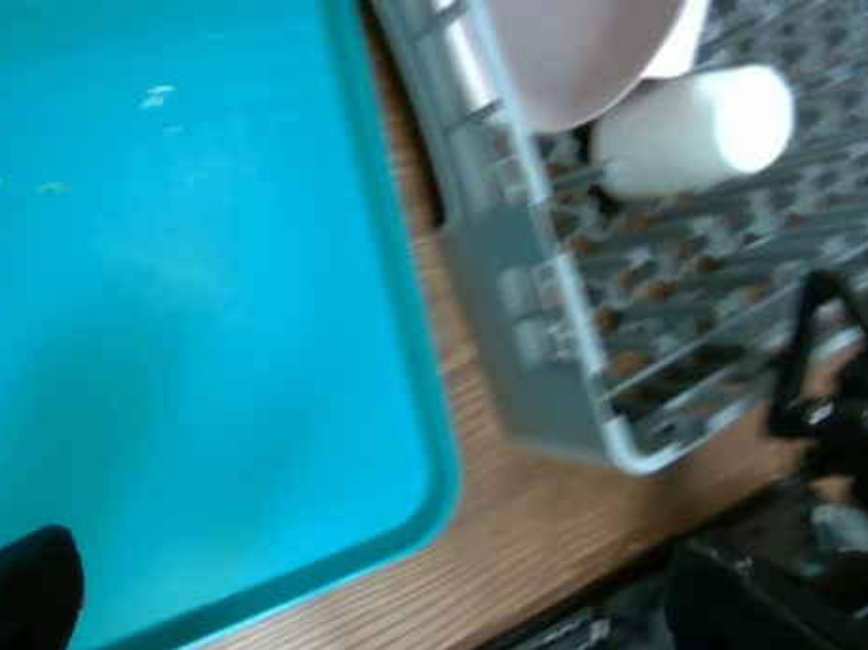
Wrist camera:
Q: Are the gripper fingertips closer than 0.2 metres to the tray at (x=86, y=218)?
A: No
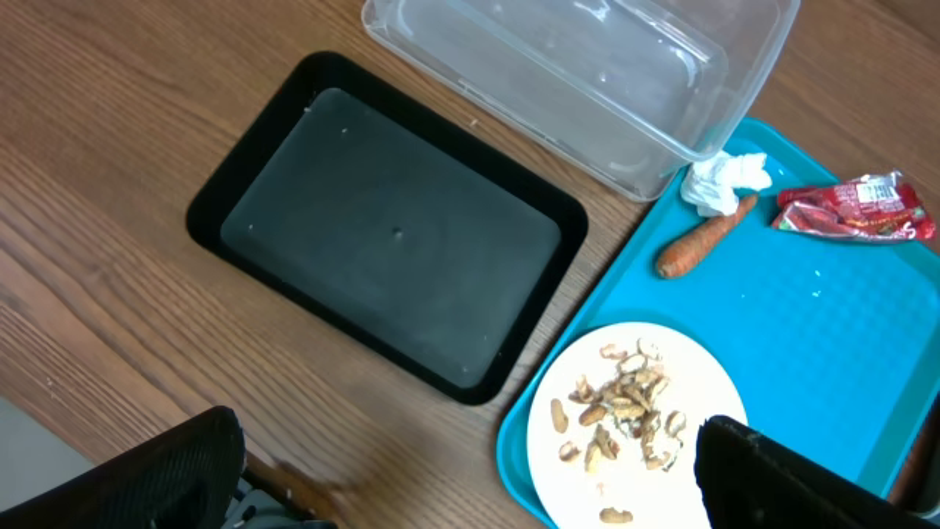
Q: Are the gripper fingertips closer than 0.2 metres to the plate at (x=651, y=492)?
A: No
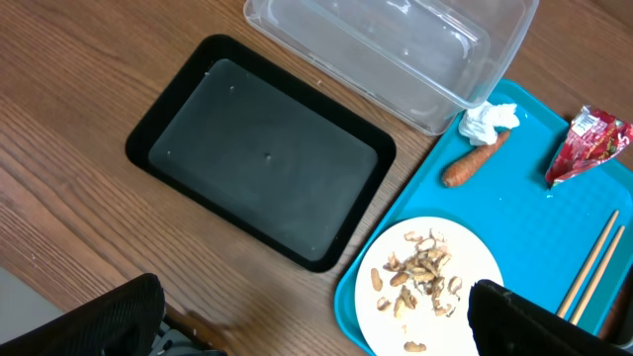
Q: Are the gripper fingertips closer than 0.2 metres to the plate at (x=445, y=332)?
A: No
